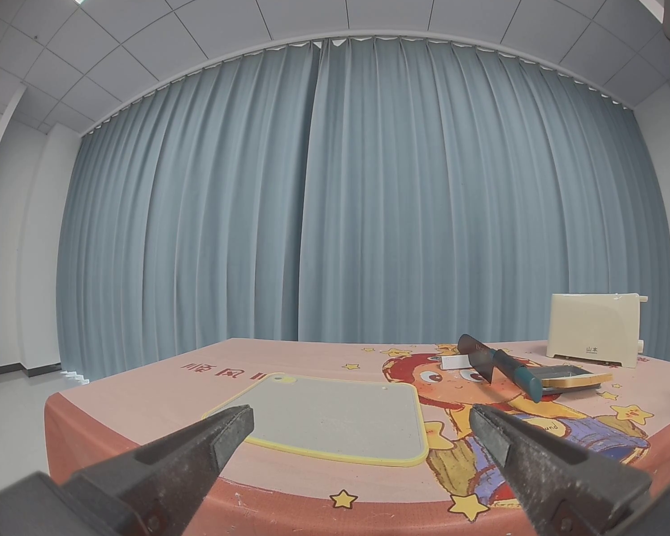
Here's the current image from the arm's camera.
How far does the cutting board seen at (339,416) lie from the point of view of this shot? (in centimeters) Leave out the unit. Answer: 24.0
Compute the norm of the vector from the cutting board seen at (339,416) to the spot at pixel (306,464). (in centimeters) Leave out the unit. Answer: 9.0
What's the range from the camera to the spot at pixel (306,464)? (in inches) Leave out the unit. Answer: 6.2
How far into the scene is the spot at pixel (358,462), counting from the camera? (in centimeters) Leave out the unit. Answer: 15.9
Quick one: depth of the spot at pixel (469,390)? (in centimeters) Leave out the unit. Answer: 28.6
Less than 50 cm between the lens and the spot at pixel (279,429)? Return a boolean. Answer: True
